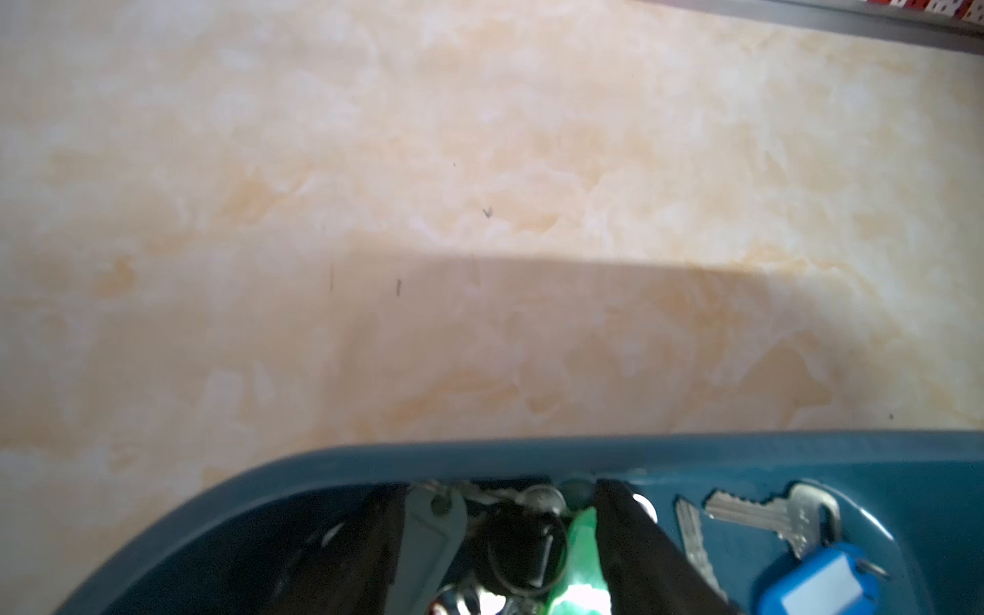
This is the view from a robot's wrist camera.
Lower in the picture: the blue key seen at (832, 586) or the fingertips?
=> The blue key seen at (832, 586).
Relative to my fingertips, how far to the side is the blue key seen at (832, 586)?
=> Right: 11.6 cm.
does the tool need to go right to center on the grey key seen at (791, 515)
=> Yes.
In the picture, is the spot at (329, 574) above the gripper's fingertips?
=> No.
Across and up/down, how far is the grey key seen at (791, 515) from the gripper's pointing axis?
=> Right: 10.8 cm and down: 3.5 cm.
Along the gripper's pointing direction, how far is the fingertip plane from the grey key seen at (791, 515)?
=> Approx. 1.8 cm.
